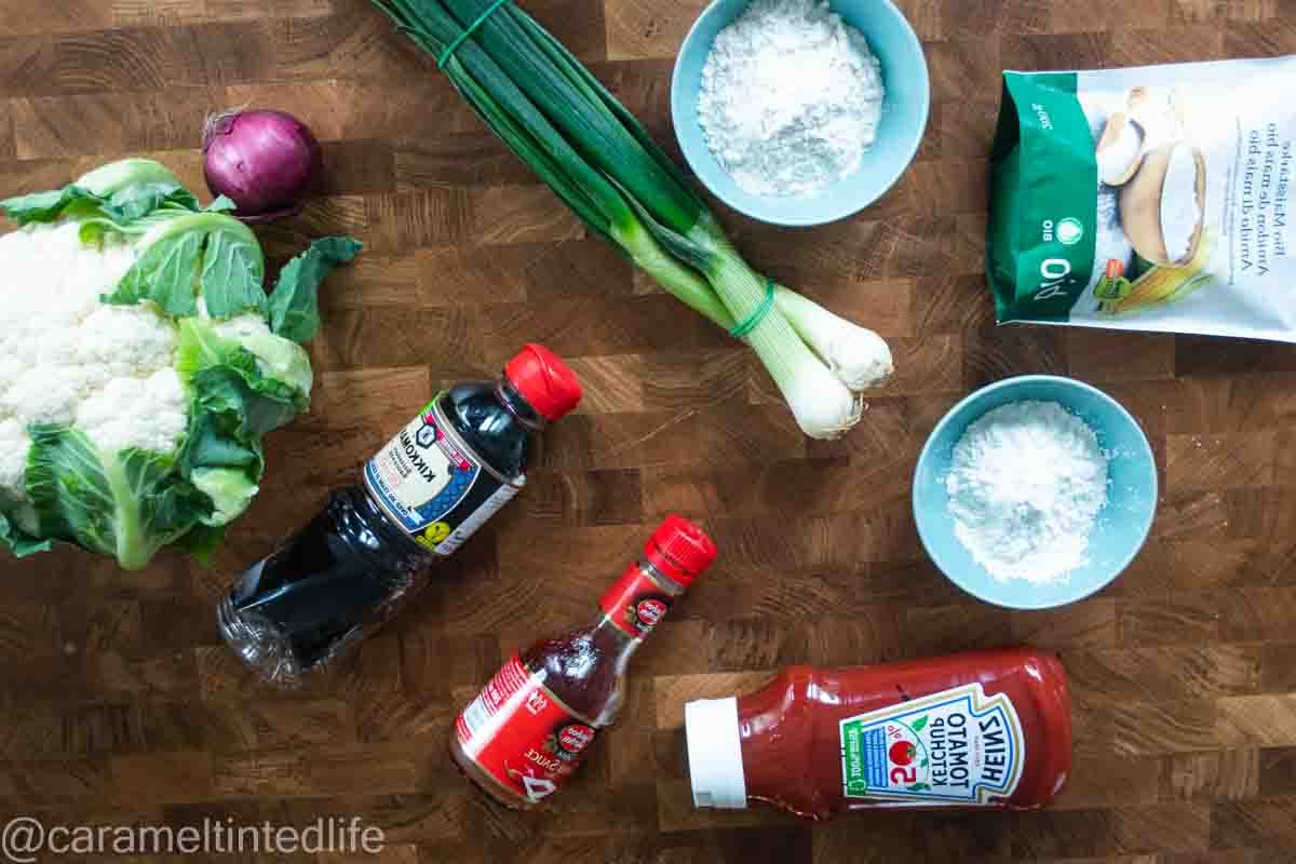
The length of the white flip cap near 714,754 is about 5.3 cm.
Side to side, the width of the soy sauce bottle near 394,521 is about 5.7 cm.
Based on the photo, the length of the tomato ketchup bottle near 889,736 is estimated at 18.8 cm.
